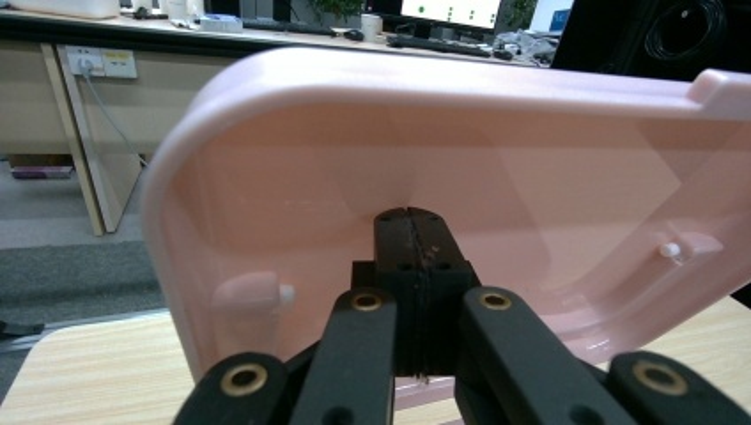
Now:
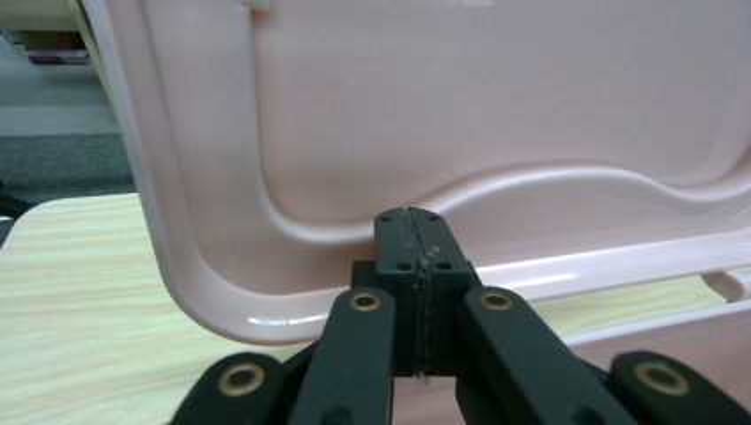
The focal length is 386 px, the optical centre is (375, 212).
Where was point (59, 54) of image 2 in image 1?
[43, 169]
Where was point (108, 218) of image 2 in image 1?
[113, 342]
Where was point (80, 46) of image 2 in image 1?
[66, 163]
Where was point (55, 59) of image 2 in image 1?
[38, 174]
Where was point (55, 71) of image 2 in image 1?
[36, 186]
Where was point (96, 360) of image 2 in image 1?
out of view
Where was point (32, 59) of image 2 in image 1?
[15, 174]
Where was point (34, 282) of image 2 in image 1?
[46, 405]
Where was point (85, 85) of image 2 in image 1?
[65, 199]
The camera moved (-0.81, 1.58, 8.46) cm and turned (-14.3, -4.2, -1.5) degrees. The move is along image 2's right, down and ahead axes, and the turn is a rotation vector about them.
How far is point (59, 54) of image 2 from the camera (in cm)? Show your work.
Match in image 1: (43, 169)
Lens distortion: small
Without the rotation = (43, 169) rotated by (14.3, 4.2, 1.5) degrees = (73, 64)
Disparity in x = 73 - 59 = 14 px
Pixels from centre = 73 - 375 = -302 px
Depth = (focal length · move right - pixels from centre · move ahead) / disparity = (386 · (-0.81) - (-302) · 8.46) / 14 = (-312.66 - (-2554.92)) / 14 = 2242.26 / 14 = 160.2 cm
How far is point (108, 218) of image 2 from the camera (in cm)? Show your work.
Match in image 1: (113, 342)
Lens distortion: small
Without the rotation = (113, 342) rotated by (14.3, 4.2, 1.5) degrees = (161, 232)
Disparity in x = 161 - 108 = 53 px
Pixels from centre = 161 - 375 = -214 px
Depth = (focal length · move right - pixels from centre · move ahead) / disparity = (386 · (-0.81) - (-214) · 8.46) / 53 = (-312.66 - (-1810.44)) / 53 = 1497.78 / 53 = 28.3 cm
